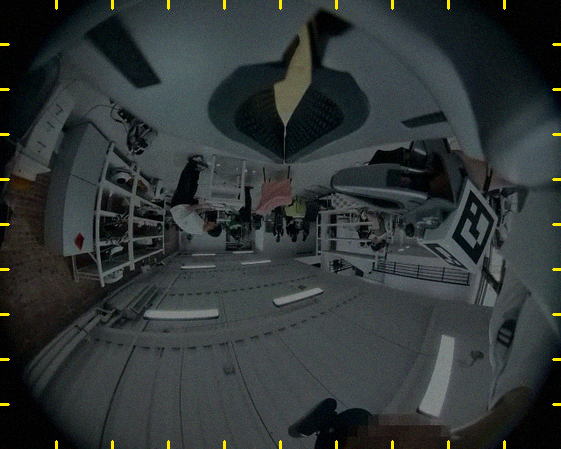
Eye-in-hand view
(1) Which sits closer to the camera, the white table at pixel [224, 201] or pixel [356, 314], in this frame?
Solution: Comparing the white table at pixel [224, 201] with pixel [356, 314], the nearer to the camera is the white table at pixel [224, 201].
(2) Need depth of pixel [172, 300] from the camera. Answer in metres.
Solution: From the viewpoint of this photo, pixel [172, 300] is 2.38 m away.
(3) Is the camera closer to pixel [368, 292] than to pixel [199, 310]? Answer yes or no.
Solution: No.
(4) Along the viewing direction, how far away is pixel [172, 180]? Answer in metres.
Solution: Along the camera's viewing axis, pixel [172, 180] is 2.60 m out.
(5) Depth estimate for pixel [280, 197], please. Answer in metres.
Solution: Pixel [280, 197] is at a depth of 2.34 m.
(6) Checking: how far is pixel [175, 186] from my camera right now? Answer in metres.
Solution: Judging by eye, pixel [175, 186] is 2.99 m from the camera.
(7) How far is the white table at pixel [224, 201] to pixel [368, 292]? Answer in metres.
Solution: Measured in 3D, the distance from the white table at pixel [224, 201] to pixel [368, 292] is 4.11 m.
